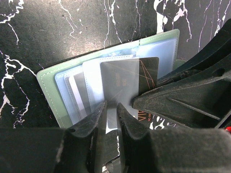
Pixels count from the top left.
Is the target, the dark card at x=148, y=70, left or right of where the fingers are? right
What's the distance from my viewpoint to the dark card at x=148, y=70? Use centimetres. about 13.4cm
